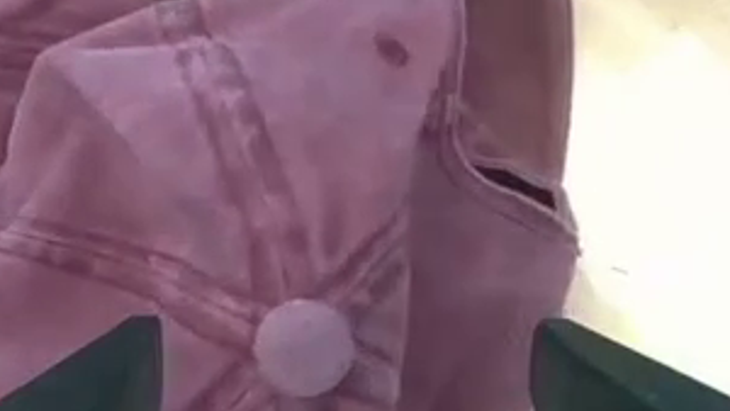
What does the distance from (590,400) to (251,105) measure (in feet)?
0.338

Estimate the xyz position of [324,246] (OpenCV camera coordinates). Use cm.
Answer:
(-0.9, 0.8, 16.0)

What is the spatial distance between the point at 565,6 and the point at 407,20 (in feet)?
0.286

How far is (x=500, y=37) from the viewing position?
0.258 metres

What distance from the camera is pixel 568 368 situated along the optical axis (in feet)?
0.319

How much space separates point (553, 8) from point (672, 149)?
0.185 ft

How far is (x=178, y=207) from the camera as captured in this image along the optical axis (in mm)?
165

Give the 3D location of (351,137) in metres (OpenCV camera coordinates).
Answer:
(-0.003, -0.014, 0.170)

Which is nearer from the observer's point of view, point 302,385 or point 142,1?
point 302,385

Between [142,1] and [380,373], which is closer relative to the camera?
[380,373]

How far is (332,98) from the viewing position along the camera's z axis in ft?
0.571

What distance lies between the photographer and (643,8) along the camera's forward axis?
264 mm

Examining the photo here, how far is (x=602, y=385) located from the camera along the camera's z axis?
90mm

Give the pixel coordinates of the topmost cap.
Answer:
(271, 327)

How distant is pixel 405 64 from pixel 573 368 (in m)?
0.098

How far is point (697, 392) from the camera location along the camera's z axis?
0.284 ft

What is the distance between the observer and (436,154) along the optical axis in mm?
176
